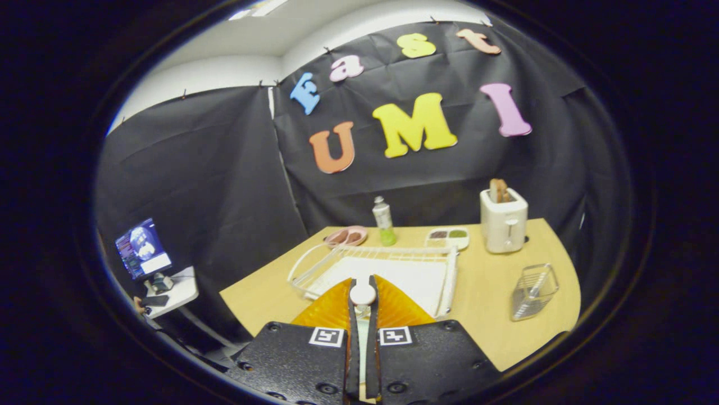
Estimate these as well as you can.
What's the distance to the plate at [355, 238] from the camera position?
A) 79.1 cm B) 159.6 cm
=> A
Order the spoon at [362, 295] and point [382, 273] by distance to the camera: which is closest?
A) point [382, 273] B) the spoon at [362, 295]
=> B
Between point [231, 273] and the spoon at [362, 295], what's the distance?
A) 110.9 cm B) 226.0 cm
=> A
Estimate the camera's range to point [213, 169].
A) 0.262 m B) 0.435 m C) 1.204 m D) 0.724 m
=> D
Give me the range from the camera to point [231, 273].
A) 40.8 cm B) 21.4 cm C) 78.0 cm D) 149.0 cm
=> C
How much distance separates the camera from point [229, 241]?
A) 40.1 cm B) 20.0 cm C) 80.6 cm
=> C
